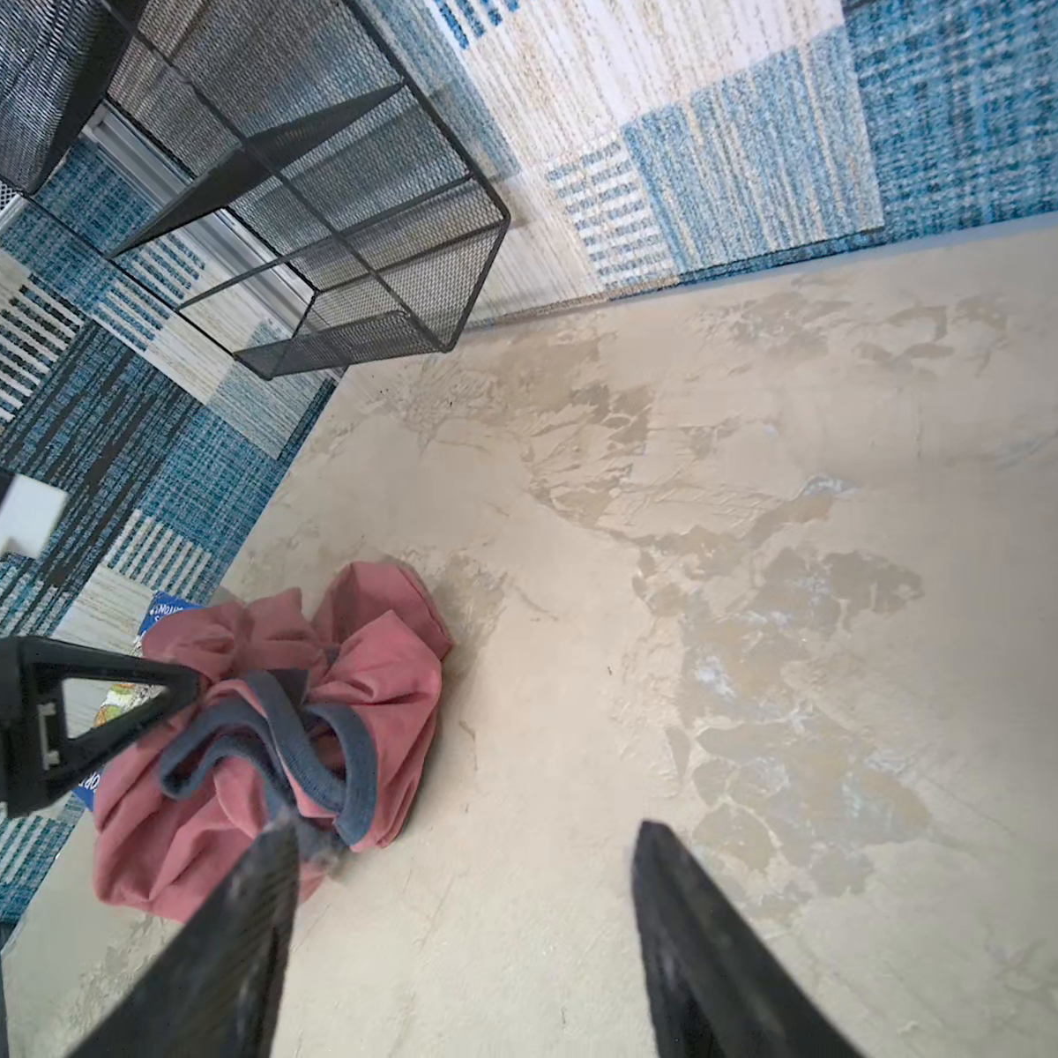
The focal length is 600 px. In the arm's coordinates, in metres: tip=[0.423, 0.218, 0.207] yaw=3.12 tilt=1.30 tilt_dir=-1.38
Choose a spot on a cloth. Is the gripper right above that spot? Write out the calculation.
Cloth: at (306, 736)
Spot straight below the gripper: (795, 996)
Error right in the image ≈ -0.187 m
Error up in the image ≈ 0.114 m
Image right, in the arm's axes = (cos(yaw), sin(yaw)) = (cos(3.12), sin(3.12)) = (-1.000, 0.022)
Image up, in the arm's axes = (-sin(yaw), cos(yaw)) = (-0.022, -1.000)
Move = error right × image right + error up × image up = -0.187 × (-1.000, 0.022) + 0.114 × (-0.022, -1.000) = (0.184, -0.118) m
Goal = tip + move = (0.423, 0.218) + (0.184, -0.118) = (0.607, 0.100) m
Distance to move = √(0.184² + (-0.118)²) = 0.219 m
Lined up (within 0.02 m)? 0.219 ≥ 0.02, so no
